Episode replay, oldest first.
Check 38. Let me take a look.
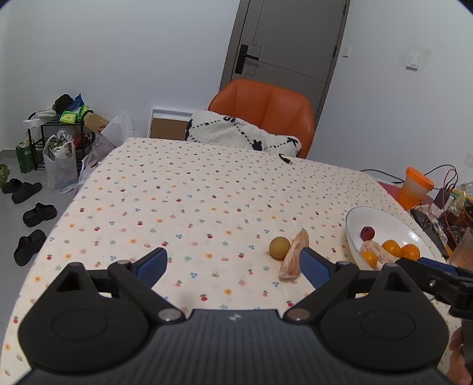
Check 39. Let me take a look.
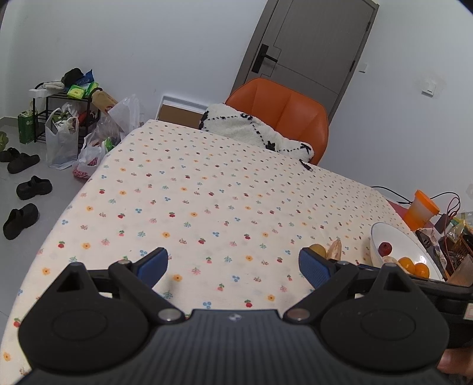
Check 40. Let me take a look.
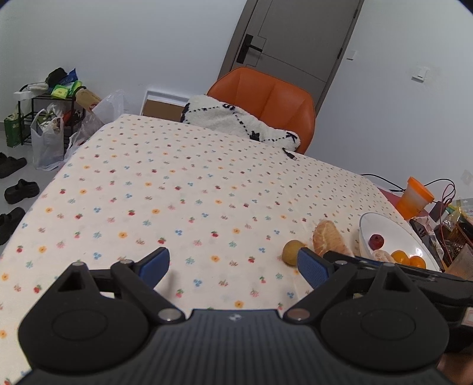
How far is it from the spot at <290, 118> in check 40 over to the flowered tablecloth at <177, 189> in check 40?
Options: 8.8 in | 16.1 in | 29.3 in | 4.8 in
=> 29.3 in
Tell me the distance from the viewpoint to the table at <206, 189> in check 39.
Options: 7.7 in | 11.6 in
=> 11.6 in
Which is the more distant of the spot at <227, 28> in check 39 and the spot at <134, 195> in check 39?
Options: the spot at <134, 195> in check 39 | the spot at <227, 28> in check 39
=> the spot at <227, 28> in check 39
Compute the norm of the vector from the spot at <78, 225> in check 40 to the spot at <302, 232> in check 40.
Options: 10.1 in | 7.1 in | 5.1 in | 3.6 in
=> 10.1 in
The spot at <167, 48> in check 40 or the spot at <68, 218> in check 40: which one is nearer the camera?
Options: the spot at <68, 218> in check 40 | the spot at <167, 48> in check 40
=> the spot at <68, 218> in check 40
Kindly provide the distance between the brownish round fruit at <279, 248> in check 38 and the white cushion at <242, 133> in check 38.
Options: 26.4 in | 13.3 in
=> 26.4 in
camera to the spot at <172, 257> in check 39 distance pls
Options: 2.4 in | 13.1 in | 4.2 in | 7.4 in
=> 7.4 in
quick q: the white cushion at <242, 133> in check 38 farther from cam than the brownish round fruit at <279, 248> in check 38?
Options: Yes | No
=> Yes
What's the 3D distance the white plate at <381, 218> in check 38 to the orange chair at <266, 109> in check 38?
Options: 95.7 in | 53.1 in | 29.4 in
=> 29.4 in
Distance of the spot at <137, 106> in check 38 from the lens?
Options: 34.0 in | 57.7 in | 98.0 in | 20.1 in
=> 57.7 in
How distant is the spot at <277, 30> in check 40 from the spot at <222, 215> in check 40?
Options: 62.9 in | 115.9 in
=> 62.9 in
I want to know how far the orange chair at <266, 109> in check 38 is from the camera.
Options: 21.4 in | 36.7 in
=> 36.7 in
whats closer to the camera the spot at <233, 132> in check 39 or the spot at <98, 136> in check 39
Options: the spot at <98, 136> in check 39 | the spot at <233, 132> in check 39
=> the spot at <233, 132> in check 39
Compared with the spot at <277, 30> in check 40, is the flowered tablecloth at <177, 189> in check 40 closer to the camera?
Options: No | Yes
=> Yes
